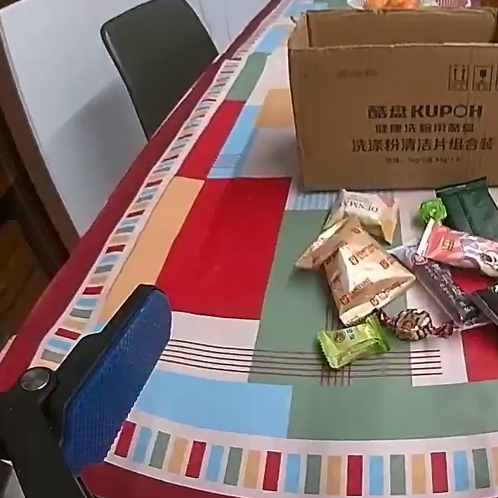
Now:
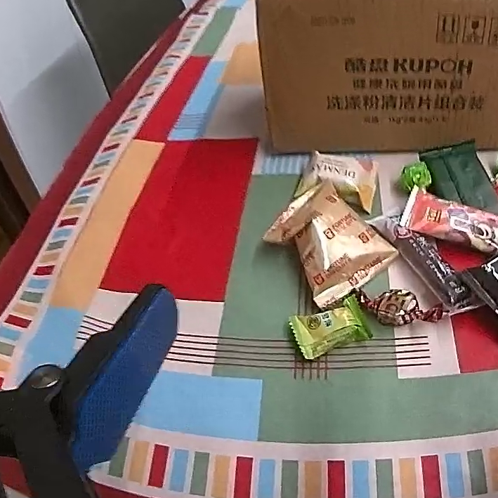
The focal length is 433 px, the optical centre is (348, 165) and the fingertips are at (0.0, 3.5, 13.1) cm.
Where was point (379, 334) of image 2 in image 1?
[396, 347]
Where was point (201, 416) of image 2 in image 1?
[237, 417]
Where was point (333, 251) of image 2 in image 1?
[357, 276]
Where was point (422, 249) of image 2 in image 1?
[436, 274]
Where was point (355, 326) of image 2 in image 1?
[375, 340]
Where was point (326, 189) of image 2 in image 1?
[351, 222]
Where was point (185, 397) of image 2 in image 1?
[222, 401]
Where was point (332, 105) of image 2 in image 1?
[357, 147]
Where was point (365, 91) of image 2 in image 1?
[387, 135]
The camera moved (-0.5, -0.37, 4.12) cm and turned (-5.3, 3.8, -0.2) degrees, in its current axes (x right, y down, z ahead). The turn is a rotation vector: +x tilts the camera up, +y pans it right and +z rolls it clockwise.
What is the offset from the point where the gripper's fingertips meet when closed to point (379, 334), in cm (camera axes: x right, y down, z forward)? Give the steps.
In image 1: (396, 347)
Lens distortion: too large to triangulate
Depth: about 25.3 cm
Right of the camera: about 1.9 cm
Down from the camera: about 10.4 cm
Offset = (right, down, depth) - fingertips = (1.9, 10.4, 25.3) - (0.0, 3.5, 13.1) = (1.9, 6.9, 12.2) cm
Between the fingers? no
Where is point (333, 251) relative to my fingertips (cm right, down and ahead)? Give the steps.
In image 1: (357, 276)
Lens distortion: too large to triangulate
Depth: about 27.2 cm
Right of the camera = (x - centre x) * depth / focal length = (333 - 348) * 27.2 / 433 = -0.9 cm
Down from the camera = (y - centre y) * depth / focal length = (251 - 165) * 27.2 / 433 = 5.4 cm
Offset = (right, down, depth) - fingertips = (-0.9, 5.4, 27.2) - (0.0, 3.5, 13.1) = (-0.9, 1.9, 14.1) cm
Between the fingers? no
